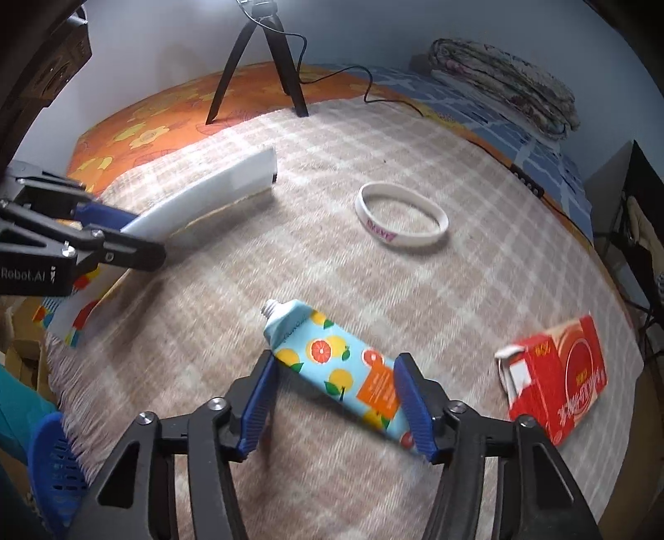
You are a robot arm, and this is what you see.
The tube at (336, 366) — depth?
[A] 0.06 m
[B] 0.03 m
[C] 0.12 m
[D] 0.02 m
C
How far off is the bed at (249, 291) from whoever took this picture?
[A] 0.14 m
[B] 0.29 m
A
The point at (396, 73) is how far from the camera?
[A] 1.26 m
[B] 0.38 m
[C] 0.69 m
C
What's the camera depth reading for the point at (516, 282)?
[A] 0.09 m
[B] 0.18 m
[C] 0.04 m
B
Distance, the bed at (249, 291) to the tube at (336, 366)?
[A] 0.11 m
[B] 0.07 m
B
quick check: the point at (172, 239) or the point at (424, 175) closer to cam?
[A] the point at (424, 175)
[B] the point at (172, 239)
B
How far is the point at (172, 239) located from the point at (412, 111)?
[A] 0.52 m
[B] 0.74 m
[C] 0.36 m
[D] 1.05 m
C
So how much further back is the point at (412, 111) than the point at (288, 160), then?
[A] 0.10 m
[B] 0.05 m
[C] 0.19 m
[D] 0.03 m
A
